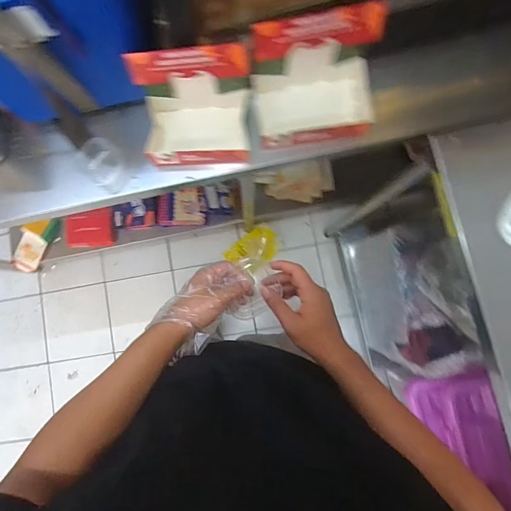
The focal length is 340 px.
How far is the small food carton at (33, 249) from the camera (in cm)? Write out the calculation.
Endpoints: (42, 220), (27, 272)
Real span ≈ 22.2 cm
Span in the image = sqrt((42 - 27)^2 + (272 - 220)^2) = 54 px
Distance from the camera = focal length * real span / span in the image = 340 * 22.2 / 54 = 139.8 cm
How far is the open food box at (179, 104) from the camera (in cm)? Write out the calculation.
Endpoints: (124, 62), (249, 62)
Real span ≈ 20.8 cm
Span in the image = 249 - 124 = 125 px
Distance from the camera = focal length * real span / span in the image = 340 * 20.8 / 125 = 56.6 cm
